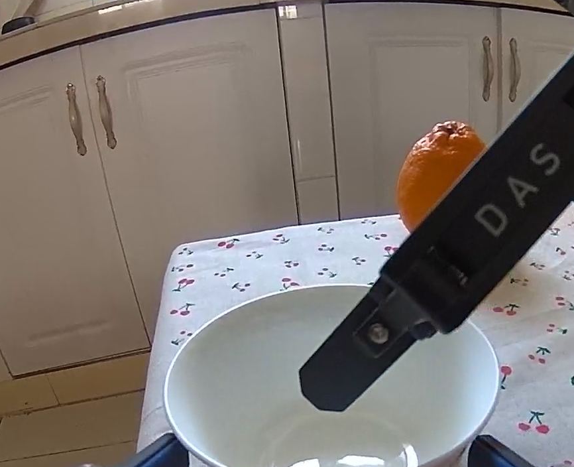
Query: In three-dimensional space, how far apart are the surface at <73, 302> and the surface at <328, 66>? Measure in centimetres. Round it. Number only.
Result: 72
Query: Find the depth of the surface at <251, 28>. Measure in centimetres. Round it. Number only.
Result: 88
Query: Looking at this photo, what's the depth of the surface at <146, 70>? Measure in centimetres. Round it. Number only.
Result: 87
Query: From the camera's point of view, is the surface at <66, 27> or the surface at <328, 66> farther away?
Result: surface at <328, 66>
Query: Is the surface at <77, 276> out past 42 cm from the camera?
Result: yep
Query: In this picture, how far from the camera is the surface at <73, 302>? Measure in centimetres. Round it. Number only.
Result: 101
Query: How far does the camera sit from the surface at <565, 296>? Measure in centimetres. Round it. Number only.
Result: 28
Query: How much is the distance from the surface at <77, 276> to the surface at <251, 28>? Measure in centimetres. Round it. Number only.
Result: 61
